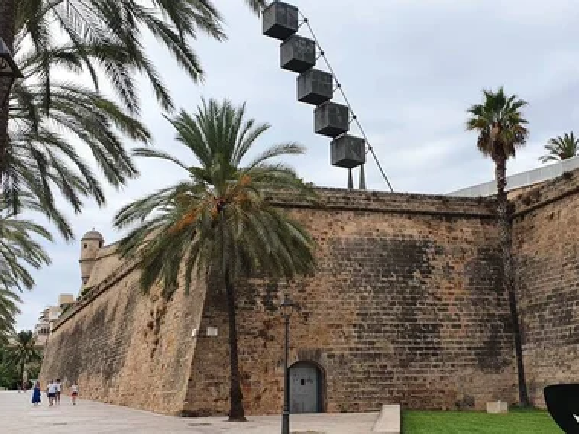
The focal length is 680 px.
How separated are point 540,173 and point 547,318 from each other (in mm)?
10130

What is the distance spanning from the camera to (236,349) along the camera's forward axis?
15560 mm

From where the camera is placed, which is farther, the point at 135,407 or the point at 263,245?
the point at 135,407

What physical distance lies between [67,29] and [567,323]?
1322cm

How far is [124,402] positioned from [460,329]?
1121cm

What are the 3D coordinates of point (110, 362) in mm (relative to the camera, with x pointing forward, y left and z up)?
(25771, 6523, -5361)

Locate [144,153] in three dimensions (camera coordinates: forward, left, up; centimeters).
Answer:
(1573, 325, 143)

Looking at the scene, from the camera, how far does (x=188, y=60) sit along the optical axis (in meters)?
11.1

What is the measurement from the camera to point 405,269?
19.1m

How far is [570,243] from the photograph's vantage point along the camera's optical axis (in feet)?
55.8

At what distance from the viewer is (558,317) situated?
17.1 meters

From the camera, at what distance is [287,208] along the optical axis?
1914cm

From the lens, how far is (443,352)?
18.4 m

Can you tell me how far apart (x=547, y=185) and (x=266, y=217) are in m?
8.10

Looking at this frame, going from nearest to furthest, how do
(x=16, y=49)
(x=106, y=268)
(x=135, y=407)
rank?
(x=16, y=49), (x=135, y=407), (x=106, y=268)

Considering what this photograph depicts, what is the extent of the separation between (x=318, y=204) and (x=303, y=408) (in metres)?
5.45

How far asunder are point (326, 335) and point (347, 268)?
1.99 meters

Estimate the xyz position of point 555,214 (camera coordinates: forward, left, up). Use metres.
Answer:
(17.76, -7.14, 0.06)

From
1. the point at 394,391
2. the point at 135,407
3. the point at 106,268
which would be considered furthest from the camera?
the point at 106,268

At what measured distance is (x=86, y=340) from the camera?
104ft

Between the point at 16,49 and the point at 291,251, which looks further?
the point at 291,251

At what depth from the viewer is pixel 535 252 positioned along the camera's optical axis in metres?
18.4

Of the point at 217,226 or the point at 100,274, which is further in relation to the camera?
the point at 100,274
